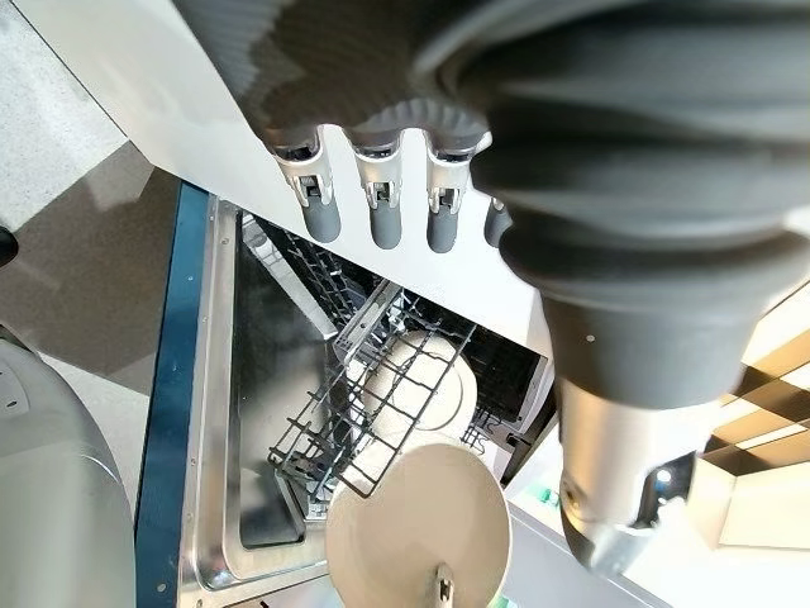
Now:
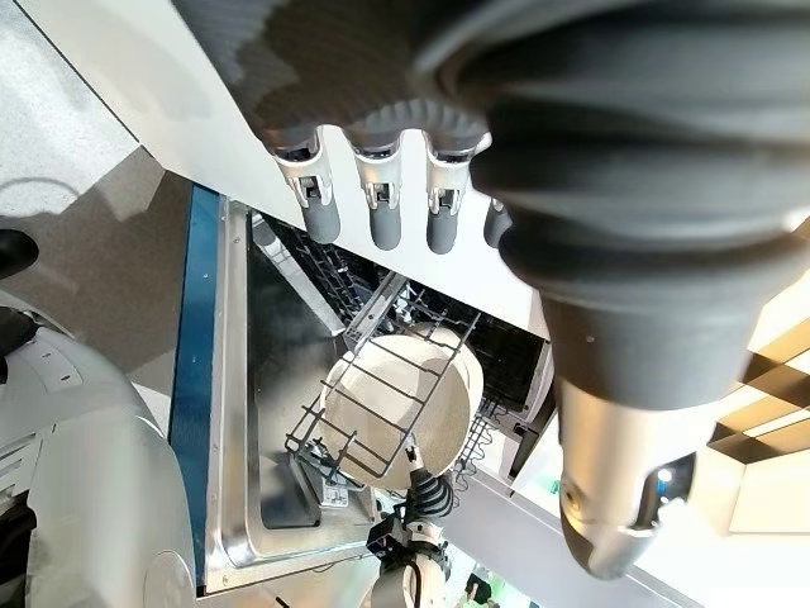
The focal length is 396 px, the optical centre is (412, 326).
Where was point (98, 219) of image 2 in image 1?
[82, 215]
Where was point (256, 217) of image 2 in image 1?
[247, 217]
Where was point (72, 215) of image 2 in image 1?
[55, 211]
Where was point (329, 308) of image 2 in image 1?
[321, 311]
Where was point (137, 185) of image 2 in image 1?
[124, 181]
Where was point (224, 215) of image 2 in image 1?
[213, 215]
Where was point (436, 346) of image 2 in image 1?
[428, 358]
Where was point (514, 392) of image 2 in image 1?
[508, 401]
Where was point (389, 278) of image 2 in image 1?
[382, 285]
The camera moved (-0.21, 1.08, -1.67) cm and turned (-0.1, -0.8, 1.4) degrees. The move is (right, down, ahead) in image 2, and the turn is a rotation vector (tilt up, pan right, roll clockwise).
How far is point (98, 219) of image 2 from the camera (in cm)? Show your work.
Same point in image 1: (82, 215)
Lens distortion: small
With the camera's turn undone = (82, 215) rotated by (0.1, 0.8, -1.4) degrees = (89, 223)
Shift in x = 89 - 98 = -9 px, too small to triangulate
Estimated depth ~ 65.6 cm
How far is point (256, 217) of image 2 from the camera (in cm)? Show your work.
Same point in image 1: (247, 217)
Lens distortion: small
With the camera's turn undone = (247, 217) rotated by (0.1, 0.8, -1.4) degrees = (251, 221)
Shift in x = 251 - 256 = -5 px, too small to triangulate
Estimated depth ~ 64.2 cm
